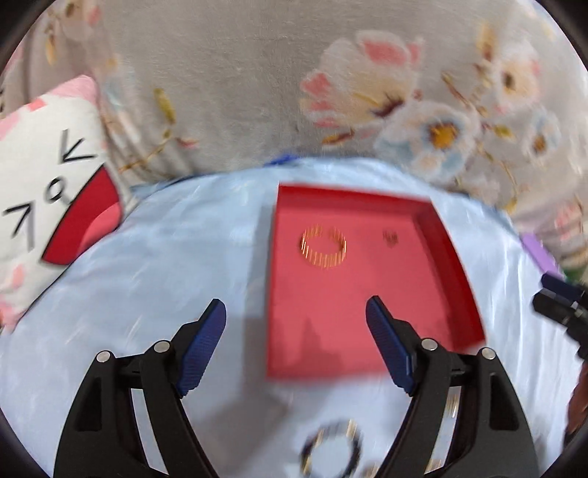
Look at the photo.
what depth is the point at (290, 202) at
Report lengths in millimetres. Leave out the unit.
321

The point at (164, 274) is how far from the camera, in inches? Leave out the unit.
10.0

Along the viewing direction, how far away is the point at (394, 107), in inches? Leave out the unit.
11.3

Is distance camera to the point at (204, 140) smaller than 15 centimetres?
no

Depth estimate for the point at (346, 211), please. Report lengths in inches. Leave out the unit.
13.2

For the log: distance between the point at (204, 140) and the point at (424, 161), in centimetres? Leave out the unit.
40.0

